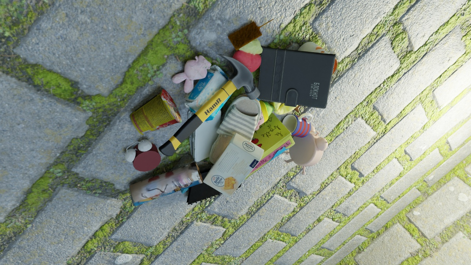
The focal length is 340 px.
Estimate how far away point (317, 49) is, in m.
0.99
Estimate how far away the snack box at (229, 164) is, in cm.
105.0
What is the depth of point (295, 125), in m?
1.17
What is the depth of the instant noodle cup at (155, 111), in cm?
91.2
